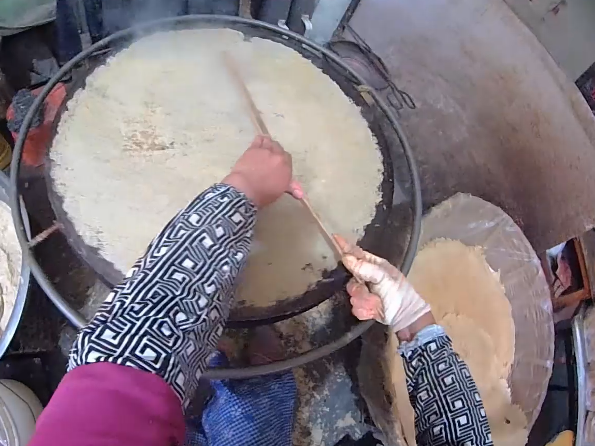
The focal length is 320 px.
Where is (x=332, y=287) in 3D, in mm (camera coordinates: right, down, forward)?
(56, 98, 487)

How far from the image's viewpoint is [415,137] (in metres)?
1.132

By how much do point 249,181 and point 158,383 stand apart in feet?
0.904

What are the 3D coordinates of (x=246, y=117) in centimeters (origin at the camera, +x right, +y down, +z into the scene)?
(-8.4, -19.0, 54.4)

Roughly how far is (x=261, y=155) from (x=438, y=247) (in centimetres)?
63.9

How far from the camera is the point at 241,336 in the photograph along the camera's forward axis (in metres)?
0.876

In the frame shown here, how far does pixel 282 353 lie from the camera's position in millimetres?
919

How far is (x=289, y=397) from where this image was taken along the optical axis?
510mm

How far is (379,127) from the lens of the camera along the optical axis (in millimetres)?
662

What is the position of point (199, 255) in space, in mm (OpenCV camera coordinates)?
(-92, 30, 292)

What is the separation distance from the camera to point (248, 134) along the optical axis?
53.1 cm

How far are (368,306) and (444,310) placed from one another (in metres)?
0.504

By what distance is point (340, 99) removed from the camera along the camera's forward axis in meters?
0.637

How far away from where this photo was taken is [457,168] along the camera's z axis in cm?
105.6

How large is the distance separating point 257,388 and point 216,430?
0.327 ft

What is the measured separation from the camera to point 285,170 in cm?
45.3
